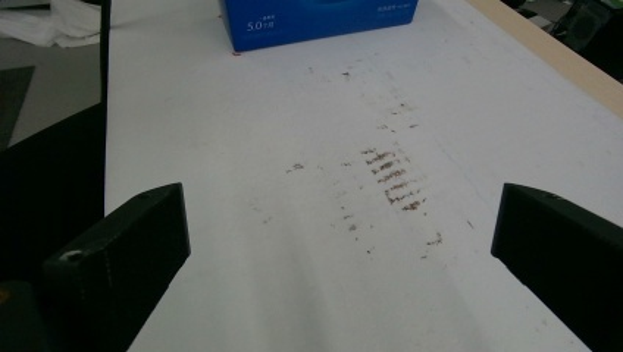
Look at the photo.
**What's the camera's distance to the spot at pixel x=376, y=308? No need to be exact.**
9 inches.

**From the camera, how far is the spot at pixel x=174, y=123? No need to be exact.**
12 inches.

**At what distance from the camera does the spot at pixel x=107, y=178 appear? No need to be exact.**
11 inches.

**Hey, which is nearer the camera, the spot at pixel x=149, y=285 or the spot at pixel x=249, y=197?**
The spot at pixel x=149, y=285.

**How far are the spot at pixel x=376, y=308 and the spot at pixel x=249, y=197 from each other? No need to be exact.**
5 inches.

